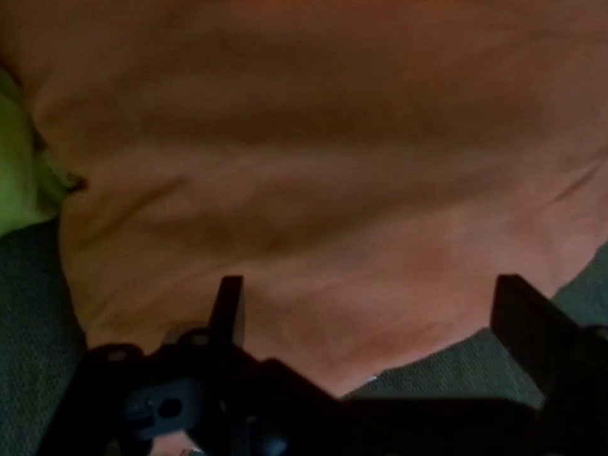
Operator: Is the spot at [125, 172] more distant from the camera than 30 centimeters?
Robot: no
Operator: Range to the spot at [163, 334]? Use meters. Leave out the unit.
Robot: 0.205
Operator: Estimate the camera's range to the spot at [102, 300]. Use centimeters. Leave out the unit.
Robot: 22.2
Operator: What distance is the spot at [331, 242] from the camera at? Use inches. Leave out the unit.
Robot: 7.7
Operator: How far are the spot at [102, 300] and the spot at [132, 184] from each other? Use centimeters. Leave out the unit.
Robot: 6.2
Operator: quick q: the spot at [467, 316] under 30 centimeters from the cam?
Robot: yes
